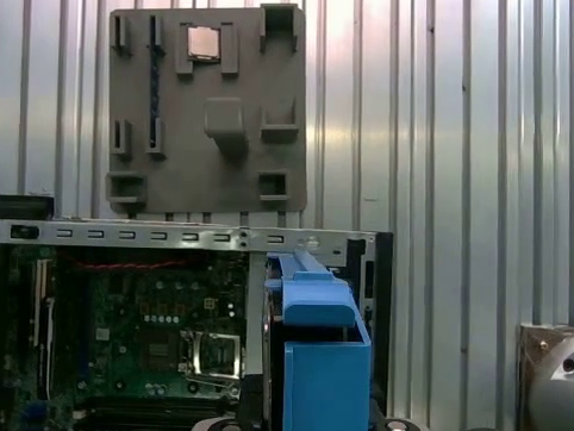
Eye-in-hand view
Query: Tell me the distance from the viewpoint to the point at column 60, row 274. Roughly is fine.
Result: about 16 inches
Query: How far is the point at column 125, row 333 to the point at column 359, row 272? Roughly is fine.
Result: about 11 inches
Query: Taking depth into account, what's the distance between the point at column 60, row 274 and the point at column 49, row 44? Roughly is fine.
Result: about 10 inches
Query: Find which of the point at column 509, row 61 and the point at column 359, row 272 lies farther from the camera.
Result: the point at column 509, row 61
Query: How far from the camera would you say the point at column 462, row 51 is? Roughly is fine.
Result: about 21 inches
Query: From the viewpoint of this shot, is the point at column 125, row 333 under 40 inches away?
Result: yes
